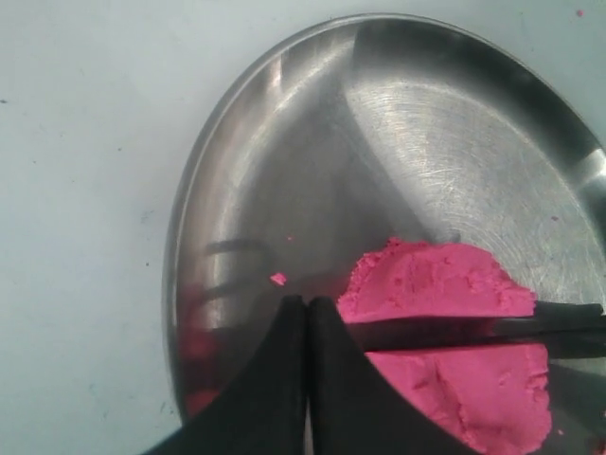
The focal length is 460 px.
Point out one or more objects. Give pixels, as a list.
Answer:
- dough [445, 284]
- blade [472, 329]

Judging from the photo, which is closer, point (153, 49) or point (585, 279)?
point (153, 49)

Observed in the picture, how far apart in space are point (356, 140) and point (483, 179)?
0.072m

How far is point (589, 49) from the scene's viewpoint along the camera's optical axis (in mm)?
319

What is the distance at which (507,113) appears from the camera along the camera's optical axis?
9.96 inches

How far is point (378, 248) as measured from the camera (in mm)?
192

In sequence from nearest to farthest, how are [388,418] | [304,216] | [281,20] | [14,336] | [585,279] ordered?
[388,418], [14,336], [304,216], [281,20], [585,279]

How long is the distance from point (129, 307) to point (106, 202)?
3.8 cm

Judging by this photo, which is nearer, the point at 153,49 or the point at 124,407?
the point at 124,407

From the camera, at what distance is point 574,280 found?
235 millimetres

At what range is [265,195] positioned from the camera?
0.180 metres

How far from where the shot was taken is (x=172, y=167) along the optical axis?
174mm

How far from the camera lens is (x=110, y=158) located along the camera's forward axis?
6.66 inches

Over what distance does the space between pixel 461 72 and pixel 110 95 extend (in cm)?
17.1

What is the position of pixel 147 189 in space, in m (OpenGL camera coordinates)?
(-0.056, 0.006, -0.170)

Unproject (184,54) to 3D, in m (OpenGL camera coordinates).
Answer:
(-0.048, 0.063, -0.193)

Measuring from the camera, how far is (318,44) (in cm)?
20.2

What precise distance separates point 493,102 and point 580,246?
88mm
